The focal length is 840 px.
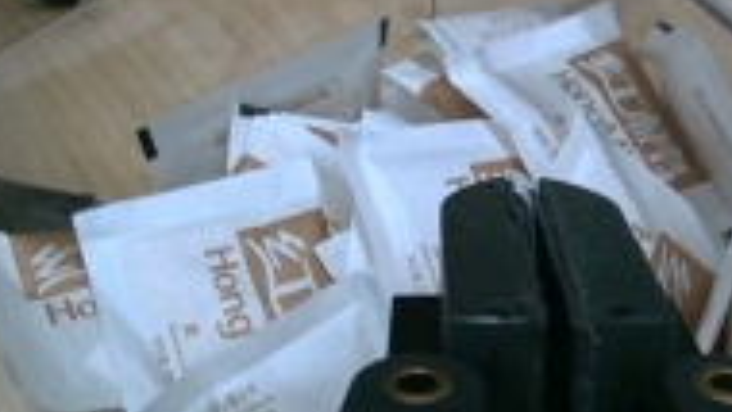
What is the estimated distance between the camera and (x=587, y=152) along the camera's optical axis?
0.554 ft

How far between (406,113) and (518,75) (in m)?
0.030

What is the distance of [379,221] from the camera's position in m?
0.170

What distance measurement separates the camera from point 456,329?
0.078 m

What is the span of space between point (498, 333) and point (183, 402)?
82 millimetres

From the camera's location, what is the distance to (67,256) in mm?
181

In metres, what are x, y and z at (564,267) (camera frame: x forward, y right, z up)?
(0.088, 0.021, -0.007)

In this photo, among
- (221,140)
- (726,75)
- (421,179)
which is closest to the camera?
(726,75)

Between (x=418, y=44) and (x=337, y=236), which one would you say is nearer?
(x=337, y=236)

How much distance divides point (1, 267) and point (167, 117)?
46 millimetres

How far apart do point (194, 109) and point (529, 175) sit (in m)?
0.077

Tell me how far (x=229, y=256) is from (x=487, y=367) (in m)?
0.101

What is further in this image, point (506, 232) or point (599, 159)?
point (599, 159)

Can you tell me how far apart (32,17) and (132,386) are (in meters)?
0.183

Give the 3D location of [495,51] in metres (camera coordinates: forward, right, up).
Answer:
(0.201, 0.032, 0.037)

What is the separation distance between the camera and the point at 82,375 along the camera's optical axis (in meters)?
0.165

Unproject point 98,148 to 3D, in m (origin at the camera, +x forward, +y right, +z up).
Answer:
(0.185, -0.057, 0.012)

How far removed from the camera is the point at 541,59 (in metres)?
0.202

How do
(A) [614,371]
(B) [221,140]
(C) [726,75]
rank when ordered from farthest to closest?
1. (B) [221,140]
2. (C) [726,75]
3. (A) [614,371]

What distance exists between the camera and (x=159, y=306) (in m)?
0.166

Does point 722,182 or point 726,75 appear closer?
point 726,75

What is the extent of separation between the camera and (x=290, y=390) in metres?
0.150

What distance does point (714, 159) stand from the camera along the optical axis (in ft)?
0.596
